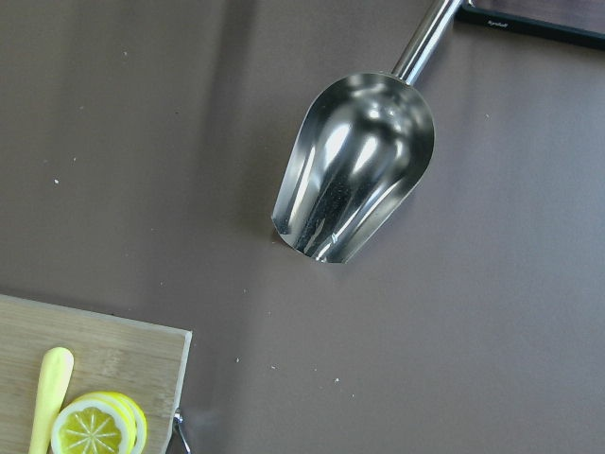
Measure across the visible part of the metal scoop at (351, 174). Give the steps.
True size ≈ 18.5 cm
Edge pixels: (314, 259), (414, 32)
Size in the image = sqrt((414 - 314)^2 + (259 - 32)^2) = 248 px
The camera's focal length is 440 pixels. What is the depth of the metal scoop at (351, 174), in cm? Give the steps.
Depth = focal length * true size / size in the image = 440 * 18.5 / 248 = 32.8 cm
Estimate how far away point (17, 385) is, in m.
0.33
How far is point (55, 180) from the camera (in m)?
0.36
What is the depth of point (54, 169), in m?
0.36
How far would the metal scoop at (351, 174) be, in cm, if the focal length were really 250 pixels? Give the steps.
Depth = focal length * true size / size in the image = 250 * 18.5 / 248 = 18.6 cm
